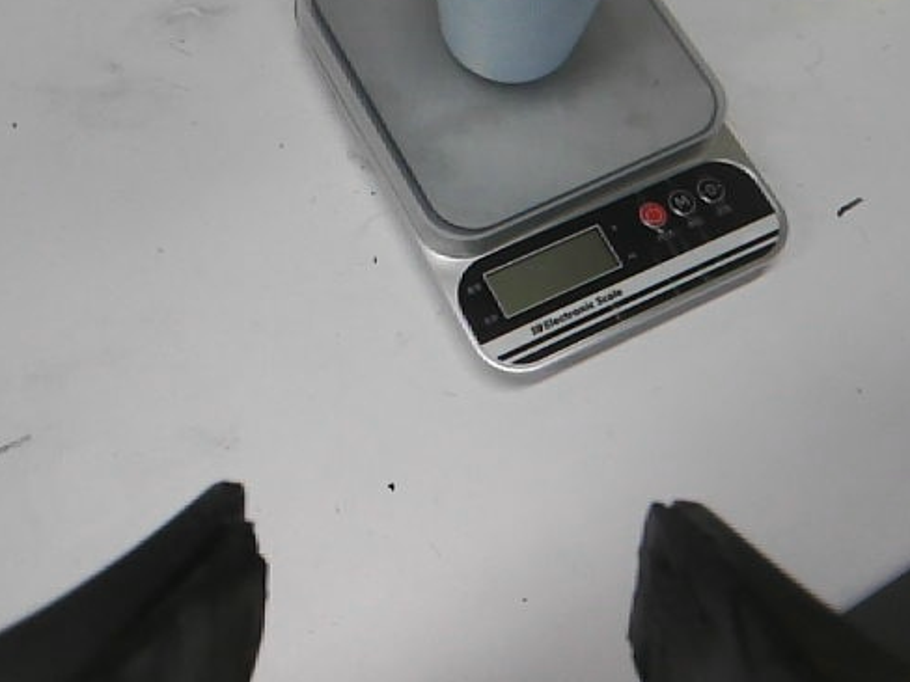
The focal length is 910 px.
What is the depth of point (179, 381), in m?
0.357
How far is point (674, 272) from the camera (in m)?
0.371
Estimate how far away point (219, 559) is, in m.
0.102
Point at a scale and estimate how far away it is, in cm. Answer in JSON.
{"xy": [586, 202], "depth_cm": 37.0}
